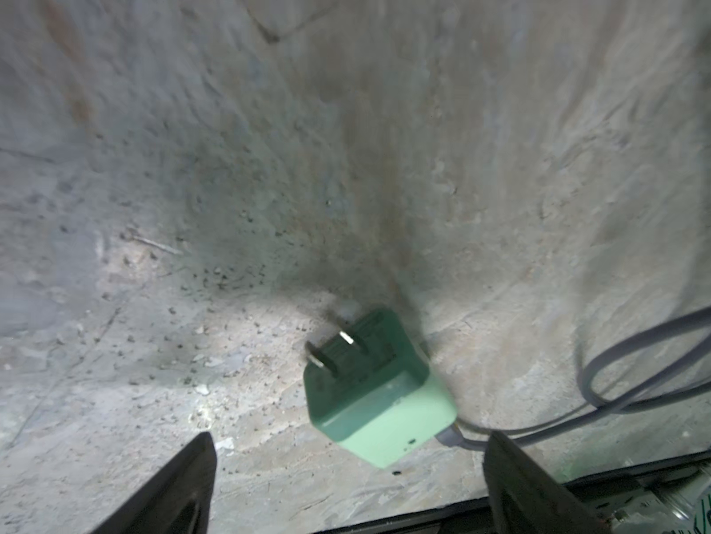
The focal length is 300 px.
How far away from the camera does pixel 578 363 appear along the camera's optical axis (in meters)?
0.165

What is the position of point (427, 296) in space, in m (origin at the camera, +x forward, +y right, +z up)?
(0.116, 0.028, -0.011)

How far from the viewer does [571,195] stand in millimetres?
112

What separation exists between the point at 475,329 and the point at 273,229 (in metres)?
0.095

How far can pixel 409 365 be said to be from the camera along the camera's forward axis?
0.307ft

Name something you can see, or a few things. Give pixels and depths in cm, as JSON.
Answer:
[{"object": "green adapter", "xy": [378, 388], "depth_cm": 9.3}]

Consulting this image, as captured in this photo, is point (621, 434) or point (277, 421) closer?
point (277, 421)

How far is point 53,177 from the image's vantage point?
0.070 meters

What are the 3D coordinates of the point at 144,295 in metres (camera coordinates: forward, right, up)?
(0.088, -0.063, -0.008)

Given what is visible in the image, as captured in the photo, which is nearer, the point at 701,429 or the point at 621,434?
the point at 621,434

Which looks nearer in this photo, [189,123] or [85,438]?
[189,123]

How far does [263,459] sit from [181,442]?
0.037 m

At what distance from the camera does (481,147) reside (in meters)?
0.095

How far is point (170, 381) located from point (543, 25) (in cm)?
15.5

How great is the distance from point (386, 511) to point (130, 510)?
170 millimetres

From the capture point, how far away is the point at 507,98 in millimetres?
90

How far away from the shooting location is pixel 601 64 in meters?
0.093

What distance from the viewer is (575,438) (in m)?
0.208
